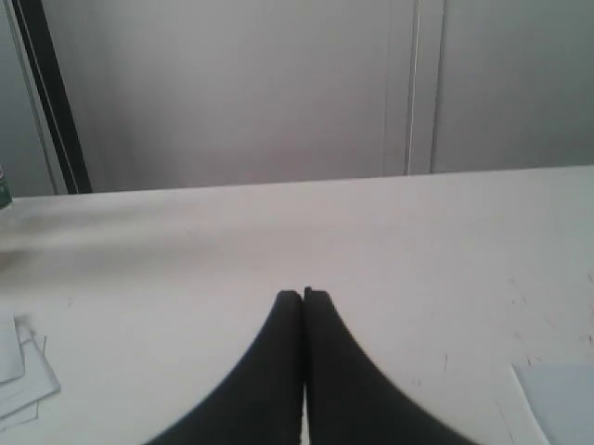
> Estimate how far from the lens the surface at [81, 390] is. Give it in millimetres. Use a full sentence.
The depth of the surface at [81, 390] is 370 mm.
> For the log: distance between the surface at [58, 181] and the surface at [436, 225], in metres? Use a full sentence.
The distance separating the surface at [58, 181] and the surface at [436, 225] is roughly 0.821 m.
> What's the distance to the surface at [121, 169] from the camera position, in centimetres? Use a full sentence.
From the viewpoint of this photo, the surface at [121, 169] is 107.6 cm away.
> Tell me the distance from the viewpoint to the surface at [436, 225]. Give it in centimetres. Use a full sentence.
The surface at [436, 225] is at a depth of 59.7 cm.
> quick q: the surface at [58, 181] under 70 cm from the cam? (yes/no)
No.
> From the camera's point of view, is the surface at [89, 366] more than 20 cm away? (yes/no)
Yes.
